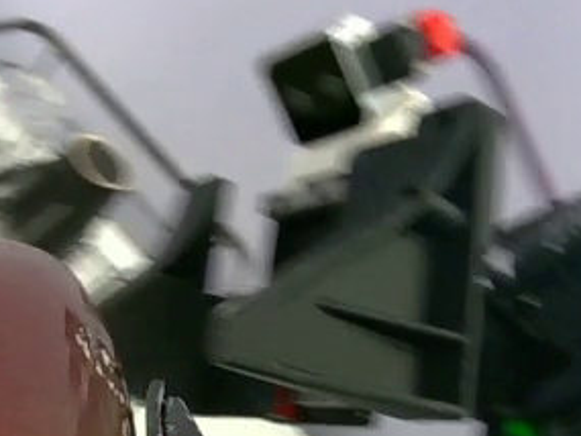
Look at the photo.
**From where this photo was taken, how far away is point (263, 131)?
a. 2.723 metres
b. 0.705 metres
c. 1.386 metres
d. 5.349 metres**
b

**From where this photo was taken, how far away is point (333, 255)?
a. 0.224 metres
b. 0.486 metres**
a

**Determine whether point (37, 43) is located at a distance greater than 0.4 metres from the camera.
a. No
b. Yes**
b

